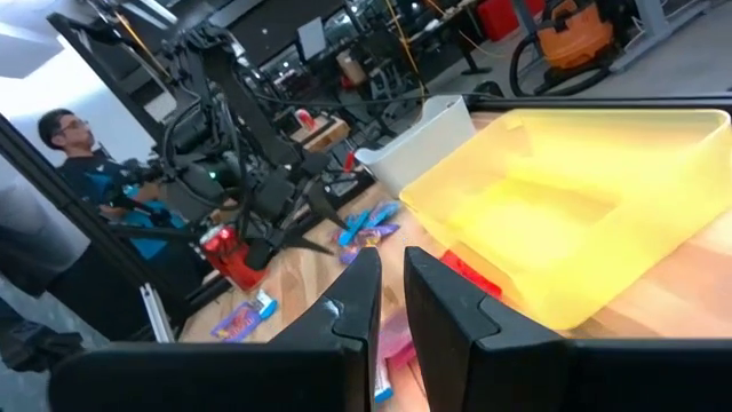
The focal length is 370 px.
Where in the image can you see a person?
[69,155]

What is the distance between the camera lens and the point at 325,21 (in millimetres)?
4288

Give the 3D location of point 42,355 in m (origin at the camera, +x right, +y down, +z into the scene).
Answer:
(-0.616, 0.288, 0.706)

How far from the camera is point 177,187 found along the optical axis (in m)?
0.43

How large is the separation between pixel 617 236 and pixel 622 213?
0.02 meters

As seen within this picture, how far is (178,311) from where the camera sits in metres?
0.74

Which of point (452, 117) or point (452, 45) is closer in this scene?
point (452, 117)

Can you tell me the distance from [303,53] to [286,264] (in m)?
4.13

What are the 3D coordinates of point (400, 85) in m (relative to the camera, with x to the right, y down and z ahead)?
(0.431, -1.452, 4.534)

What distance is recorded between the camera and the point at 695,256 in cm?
24.9

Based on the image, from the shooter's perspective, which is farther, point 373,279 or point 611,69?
point 611,69

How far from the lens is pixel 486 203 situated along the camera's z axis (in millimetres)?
456

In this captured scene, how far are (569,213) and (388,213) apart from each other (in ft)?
0.88

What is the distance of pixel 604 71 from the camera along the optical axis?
249.6cm

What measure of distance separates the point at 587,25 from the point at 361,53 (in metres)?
2.43

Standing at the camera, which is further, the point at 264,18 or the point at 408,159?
the point at 264,18

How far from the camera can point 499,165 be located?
18.65 inches

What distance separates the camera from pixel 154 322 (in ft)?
2.22
